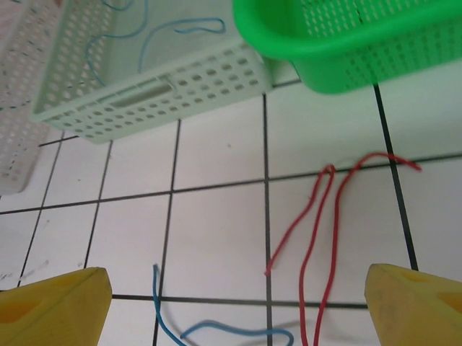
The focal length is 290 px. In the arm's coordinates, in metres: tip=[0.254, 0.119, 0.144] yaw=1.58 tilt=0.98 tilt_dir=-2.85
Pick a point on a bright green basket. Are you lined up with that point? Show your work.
Bright green basket: at (343, 45)
Where the gripper would land, going straight down: (309, 299)
Gap right in the picture: about 0.053 m
Gap up in the picture: about 0.126 m
Picture right, in the arm's axes = (cos(yaw), sin(yaw)) = (cos(1.58), sin(1.58)) = (-0.009, 1.000)
Picture up, in the arm's axes = (-sin(yaw), cos(yaw)) = (-1.000, -0.009)
Move = gap right * picture right + gap up * picture up = 0.053 * (-0.009, 1.000) + 0.126 * (-1.000, -0.009) = (-0.126, 0.052) m
Goal = tip + move = (0.254, 0.119) + (-0.126, 0.052) = (0.128, 0.171) m
Length of the move = sqrt((-0.126)^2 + 0.052^2) = 0.136 m
Lined up (within 0.02 m)? 0.136 >= 0.02, so no
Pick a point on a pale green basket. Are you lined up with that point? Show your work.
Pale green basket: at (196, 72)
Where the gripper would land, going straight down: (309, 299)
Gap right in the picture: about -0.060 m
Gap up in the picture: about 0.180 m
Picture right, in the arm's axes = (cos(yaw), sin(yaw)) = (cos(1.58), sin(1.58)) = (-0.009, 1.000)
Picture up, in the arm's axes = (-sin(yaw), cos(yaw)) = (-1.000, -0.009)
Move = gap right * picture right + gap up * picture up = -0.060 * (-0.009, 1.000) + 0.180 * (-1.000, -0.009) = (-0.179, -0.062) m
Goal = tip + move = (0.254, 0.119) + (-0.179, -0.062) = (0.075, 0.057) m
Length of the move = sqrt((-0.179)^2 + (-0.062)^2) = 0.189 m
Lined up (within 0.02 m)? 0.189 >= 0.02, so no
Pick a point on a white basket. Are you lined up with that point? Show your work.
White basket: at (24, 45)
Where the gripper would land, going straight down: (309, 299)
Gap right in the picture: about -0.306 m
Gap up in the picture: about 0.311 m
Picture right, in the arm's axes = (cos(yaw), sin(yaw)) = (cos(1.58), sin(1.58)) = (-0.009, 1.000)
Picture up, in the arm's axes = (-sin(yaw), cos(yaw)) = (-1.000, -0.009)
Move = gap right * picture right + gap up * picture up = -0.306 * (-0.009, 1.000) + 0.311 * (-1.000, -0.009) = (-0.308, -0.309) m
Goal = tip + move = (0.254, 0.119) + (-0.308, -0.309) = (-0.054, -0.190) m
Length of the move = sqrt((-0.308)^2 + (-0.309)^2) = 0.436 m
Lined up (within 0.02 m)? 0.436 >= 0.02, so no
